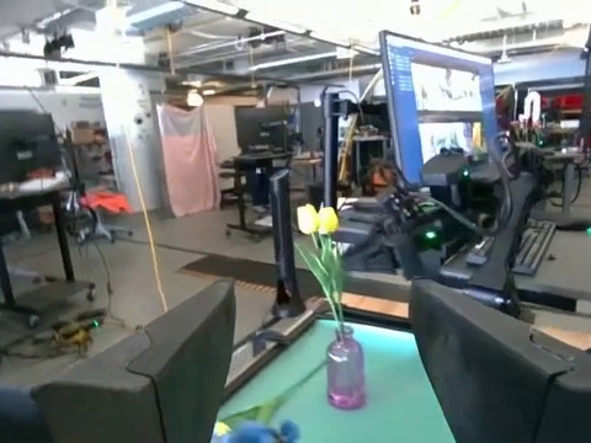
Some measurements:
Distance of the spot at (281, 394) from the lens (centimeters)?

68.3 centimeters

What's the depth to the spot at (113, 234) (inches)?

204.5 inches

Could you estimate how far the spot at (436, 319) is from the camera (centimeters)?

9.0 centimeters

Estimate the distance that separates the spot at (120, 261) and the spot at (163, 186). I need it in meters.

2.165 meters

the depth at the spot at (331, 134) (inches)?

49.0 inches

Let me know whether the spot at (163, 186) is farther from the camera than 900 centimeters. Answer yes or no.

No

